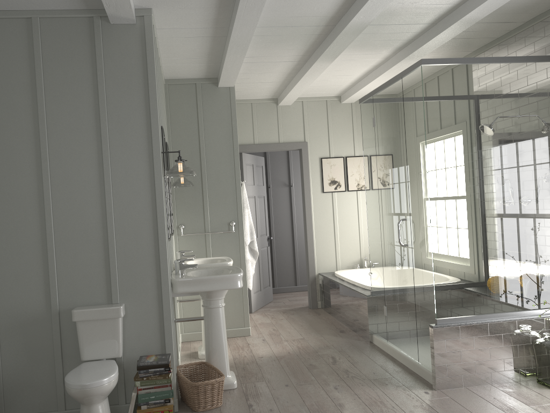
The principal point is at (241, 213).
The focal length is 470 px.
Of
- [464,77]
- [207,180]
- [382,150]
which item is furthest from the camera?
[207,180]

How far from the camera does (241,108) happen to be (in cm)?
614

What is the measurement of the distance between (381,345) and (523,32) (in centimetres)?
299

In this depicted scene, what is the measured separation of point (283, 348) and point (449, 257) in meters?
1.88

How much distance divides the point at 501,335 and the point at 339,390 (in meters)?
1.23

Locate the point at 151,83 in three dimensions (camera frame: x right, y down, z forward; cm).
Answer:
(-62, -90, 326)

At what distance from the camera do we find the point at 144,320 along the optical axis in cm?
327

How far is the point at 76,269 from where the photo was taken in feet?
10.5

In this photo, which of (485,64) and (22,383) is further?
(485,64)

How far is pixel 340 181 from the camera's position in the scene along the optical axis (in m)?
6.29

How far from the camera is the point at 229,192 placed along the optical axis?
5102mm

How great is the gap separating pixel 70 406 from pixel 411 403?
2.30 metres

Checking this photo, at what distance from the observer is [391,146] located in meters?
3.97

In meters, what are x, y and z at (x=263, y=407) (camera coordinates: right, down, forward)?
(0.15, 1.33, 3.27)

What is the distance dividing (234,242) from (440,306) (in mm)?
2292

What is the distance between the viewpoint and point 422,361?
12.0 feet

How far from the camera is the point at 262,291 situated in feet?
21.6

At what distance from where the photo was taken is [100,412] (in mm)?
2836

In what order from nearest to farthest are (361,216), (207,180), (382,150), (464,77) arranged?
(464,77)
(382,150)
(207,180)
(361,216)

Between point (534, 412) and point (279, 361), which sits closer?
point (534, 412)

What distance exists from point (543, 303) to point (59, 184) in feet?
11.8

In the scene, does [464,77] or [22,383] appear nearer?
[22,383]

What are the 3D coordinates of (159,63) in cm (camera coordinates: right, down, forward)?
(-71, -131, 414)
